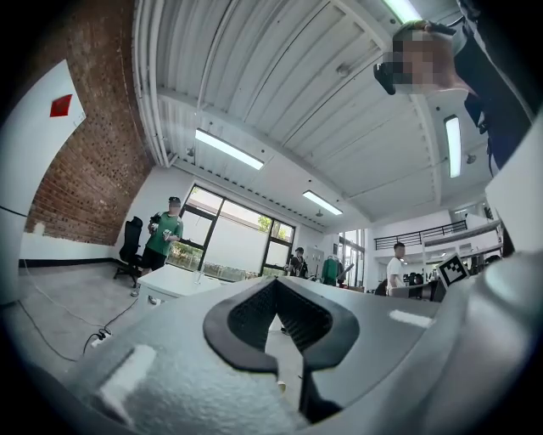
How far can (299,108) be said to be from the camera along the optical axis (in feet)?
4.48

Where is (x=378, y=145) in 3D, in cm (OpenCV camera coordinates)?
(158.6, -101.2, 146.9)

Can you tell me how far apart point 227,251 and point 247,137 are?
2.78 m

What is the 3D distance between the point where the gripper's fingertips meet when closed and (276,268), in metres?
4.13

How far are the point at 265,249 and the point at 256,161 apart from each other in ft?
8.83

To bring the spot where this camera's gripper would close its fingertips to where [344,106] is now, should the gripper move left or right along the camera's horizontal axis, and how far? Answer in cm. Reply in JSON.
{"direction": "right", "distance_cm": 86.7}

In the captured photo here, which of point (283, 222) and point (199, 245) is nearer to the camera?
point (199, 245)

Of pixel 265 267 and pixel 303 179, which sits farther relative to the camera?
pixel 265 267

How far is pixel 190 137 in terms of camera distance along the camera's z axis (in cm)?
206.0

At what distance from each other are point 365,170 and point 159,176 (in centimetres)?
452.3

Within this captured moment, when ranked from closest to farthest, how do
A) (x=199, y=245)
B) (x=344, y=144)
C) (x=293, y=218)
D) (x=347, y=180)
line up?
1. (x=344, y=144)
2. (x=347, y=180)
3. (x=199, y=245)
4. (x=293, y=218)

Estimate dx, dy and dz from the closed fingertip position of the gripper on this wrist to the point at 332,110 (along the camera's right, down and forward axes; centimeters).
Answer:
(73.5, -134.2, 116.9)

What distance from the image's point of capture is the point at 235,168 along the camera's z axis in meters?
2.79

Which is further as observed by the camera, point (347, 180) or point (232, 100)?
point (347, 180)

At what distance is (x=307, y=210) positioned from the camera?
3918 millimetres

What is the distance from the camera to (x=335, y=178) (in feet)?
7.87

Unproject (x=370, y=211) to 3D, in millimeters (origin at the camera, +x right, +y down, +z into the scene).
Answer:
(2746, -30, 3122)

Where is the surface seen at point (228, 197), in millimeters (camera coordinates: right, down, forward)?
(-1261, -441, 3512)

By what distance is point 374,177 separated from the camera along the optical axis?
203.1 centimetres

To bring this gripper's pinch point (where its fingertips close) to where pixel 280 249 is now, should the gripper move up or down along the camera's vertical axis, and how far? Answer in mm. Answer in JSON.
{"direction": "down", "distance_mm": 1140}

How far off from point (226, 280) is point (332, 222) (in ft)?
12.62

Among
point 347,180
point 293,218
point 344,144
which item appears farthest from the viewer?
point 293,218

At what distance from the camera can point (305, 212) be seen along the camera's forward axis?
4.13 meters

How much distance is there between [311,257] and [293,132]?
3342 mm

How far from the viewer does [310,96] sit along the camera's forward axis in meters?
1.19

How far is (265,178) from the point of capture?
2.92 metres

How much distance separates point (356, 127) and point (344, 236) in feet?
16.51
